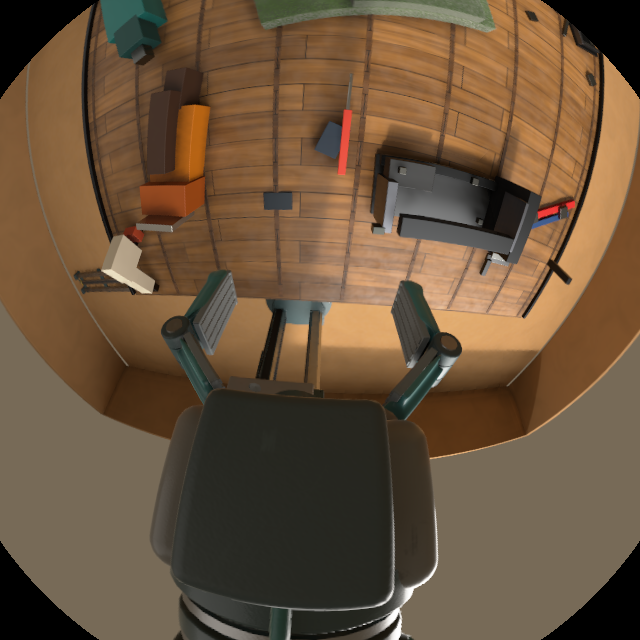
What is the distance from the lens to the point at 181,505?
0.022 metres

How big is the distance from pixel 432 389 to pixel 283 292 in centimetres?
270.5

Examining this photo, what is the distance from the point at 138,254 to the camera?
0.650 meters

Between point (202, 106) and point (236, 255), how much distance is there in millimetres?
499

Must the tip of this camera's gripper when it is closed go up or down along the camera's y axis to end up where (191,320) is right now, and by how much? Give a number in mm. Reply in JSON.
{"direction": "down", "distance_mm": 18}

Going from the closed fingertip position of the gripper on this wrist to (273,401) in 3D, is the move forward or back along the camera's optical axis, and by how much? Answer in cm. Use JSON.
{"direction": "back", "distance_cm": 9.9}

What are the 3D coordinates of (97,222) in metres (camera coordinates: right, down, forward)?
(-1.896, -0.831, 1.226)

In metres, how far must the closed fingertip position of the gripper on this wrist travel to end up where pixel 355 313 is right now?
1.769

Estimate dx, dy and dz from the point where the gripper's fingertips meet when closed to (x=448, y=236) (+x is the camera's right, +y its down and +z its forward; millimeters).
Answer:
(308, -180, 339)

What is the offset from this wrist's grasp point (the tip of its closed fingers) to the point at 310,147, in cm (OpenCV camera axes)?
(-2.2, -43.9, 36.9)

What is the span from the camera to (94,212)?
115.8cm

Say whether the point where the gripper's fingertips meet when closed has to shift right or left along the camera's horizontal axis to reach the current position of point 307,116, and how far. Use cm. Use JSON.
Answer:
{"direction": "left", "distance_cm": 2.9}

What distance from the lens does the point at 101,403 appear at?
211.4 cm

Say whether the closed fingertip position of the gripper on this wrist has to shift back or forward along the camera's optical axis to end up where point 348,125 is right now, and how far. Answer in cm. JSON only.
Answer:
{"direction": "forward", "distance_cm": 29.4}

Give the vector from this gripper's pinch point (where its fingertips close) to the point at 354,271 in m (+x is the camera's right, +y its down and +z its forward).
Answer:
(0.120, -0.147, 0.644)

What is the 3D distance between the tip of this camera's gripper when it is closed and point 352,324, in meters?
1.854

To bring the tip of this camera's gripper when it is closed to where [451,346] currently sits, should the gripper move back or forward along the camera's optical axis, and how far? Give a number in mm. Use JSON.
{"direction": "back", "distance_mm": 45}

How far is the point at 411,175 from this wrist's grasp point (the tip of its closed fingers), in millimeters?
517

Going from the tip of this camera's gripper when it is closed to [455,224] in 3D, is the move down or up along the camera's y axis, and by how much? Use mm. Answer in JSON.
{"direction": "up", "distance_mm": 207}

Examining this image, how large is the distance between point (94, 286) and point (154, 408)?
169.0cm
